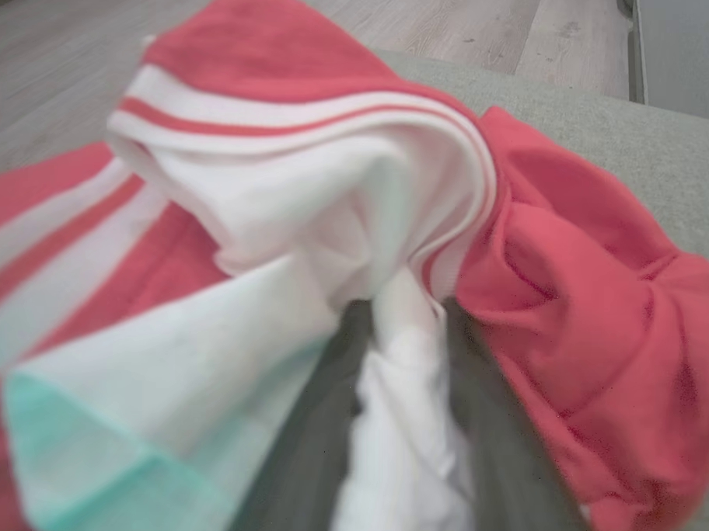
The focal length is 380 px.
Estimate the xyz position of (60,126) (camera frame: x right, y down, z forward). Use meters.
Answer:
(-0.564, -0.267, 0.799)

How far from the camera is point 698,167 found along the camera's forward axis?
5.93 inches

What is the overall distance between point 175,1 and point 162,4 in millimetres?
34

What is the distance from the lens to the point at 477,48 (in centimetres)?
97.7

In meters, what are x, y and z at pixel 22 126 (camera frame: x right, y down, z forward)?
(-0.639, -0.268, 0.801)

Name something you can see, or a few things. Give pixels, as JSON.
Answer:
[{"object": "garment", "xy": [583, 294]}]

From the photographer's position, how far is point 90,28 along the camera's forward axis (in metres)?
1.05

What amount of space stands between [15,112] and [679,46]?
119.5 centimetres

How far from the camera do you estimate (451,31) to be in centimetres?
103.2

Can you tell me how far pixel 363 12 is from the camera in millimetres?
1099

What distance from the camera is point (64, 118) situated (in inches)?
32.06

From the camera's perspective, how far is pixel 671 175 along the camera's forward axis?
146 millimetres

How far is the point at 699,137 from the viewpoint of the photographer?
168mm
